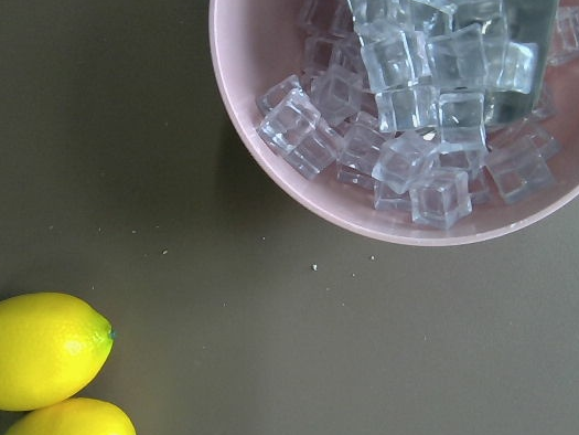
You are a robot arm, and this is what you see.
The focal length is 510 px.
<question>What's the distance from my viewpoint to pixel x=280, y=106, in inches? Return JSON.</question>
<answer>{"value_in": 10.1}</answer>
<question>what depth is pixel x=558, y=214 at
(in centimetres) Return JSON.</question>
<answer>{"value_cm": 32.6}</answer>
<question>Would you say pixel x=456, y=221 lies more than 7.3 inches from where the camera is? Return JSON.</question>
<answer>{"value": true}</answer>
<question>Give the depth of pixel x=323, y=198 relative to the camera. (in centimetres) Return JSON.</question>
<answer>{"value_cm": 25.6}</answer>
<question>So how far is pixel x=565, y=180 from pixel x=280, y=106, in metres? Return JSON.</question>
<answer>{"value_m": 0.139}</answer>
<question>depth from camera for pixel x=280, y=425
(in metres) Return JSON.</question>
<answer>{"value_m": 0.341}</answer>
